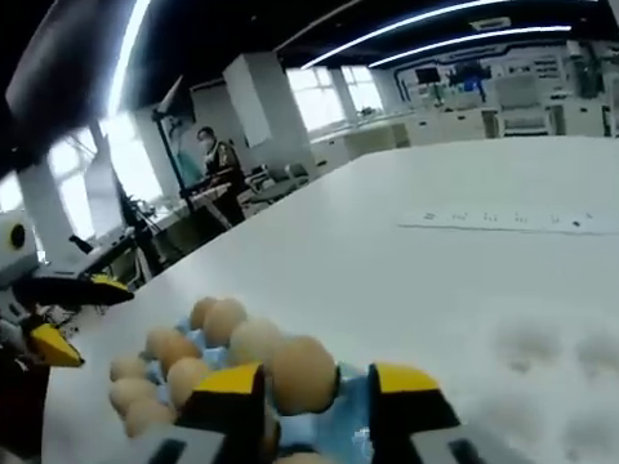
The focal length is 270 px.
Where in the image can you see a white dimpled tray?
(597, 353)

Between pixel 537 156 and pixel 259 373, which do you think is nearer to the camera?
pixel 259 373

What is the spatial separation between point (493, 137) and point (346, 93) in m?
4.480

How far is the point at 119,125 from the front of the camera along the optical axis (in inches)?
133.87

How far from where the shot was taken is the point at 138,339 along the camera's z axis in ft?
1.007

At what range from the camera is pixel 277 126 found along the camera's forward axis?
4081 mm

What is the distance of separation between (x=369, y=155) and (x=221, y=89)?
15.471ft

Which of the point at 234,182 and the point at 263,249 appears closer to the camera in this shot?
the point at 263,249

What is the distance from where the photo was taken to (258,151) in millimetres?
4364

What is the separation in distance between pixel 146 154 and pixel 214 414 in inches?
188.04

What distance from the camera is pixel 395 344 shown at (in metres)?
0.181

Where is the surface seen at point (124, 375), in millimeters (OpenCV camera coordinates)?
(-161, 121, 168)

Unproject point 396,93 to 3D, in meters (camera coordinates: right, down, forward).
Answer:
(2.105, -3.424, 5.785)

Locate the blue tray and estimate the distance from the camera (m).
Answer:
(352,419), 0.113 m

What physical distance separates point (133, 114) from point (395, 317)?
499.2 cm

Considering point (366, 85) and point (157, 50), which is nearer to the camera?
point (157, 50)

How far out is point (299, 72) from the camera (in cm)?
519.9

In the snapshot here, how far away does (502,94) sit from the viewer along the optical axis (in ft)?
5.120

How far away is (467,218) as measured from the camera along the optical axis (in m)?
0.309
